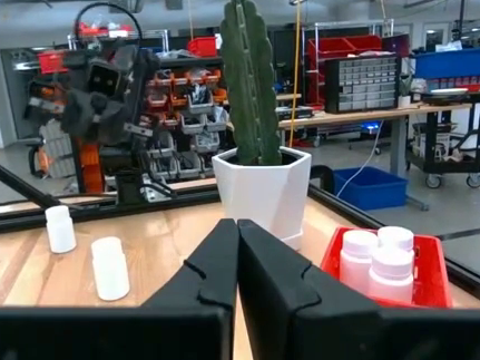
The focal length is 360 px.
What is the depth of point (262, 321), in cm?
7.6
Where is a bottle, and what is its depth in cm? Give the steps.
Pixel: (391, 280)
Edge pixels: (389, 299), (393, 248)
Size in the image = √((393 − 389)² + (299 − 248)²) = 51 px
Actual size ≈ 4.9 cm
Distance = focal length × actual size / size in the image = 360 × 4.9 / 51 = 34.6 cm
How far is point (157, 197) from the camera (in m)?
0.759
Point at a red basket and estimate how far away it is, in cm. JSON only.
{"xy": [431, 260], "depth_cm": 39.7}
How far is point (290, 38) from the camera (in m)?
4.483
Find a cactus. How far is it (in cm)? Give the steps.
Pixel: (245, 40)
Edge pixels: (226, 79), (273, 74)
Size in the image = √((273 − 226)² + (79 − 74)²) = 47 px
Actual size ≈ 6.3 cm
Distance = focal length × actual size / size in the image = 360 × 6.3 / 47 = 48.3 cm
